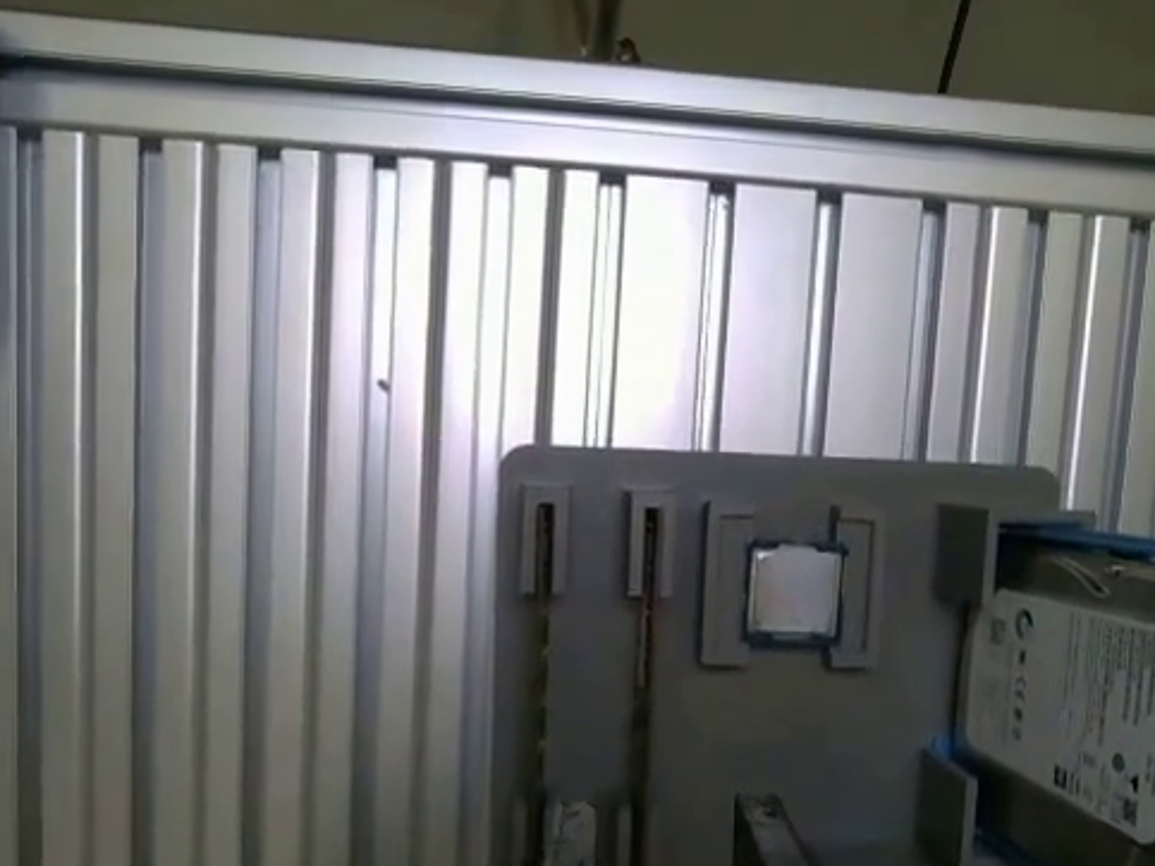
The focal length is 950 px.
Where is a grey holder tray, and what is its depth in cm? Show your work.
Pixel: (885, 771)
Edges: (495, 669), (954, 687)
Size in the image = √((954 - 495)² + (687 - 669)²) = 459 px
Physical size ≈ 17.1 cm
Distance = focal length × physical size / size in the image = 950 × 17.1 / 459 = 35.4 cm
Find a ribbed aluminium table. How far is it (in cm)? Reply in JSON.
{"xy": [194, 580], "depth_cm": 33.7}
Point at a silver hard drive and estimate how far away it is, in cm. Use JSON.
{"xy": [1101, 723], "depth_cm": 26.7}
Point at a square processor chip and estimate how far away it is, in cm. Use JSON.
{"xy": [795, 592], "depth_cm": 33.3}
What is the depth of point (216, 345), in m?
0.329
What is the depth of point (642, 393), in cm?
34.1
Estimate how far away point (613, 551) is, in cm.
33.7
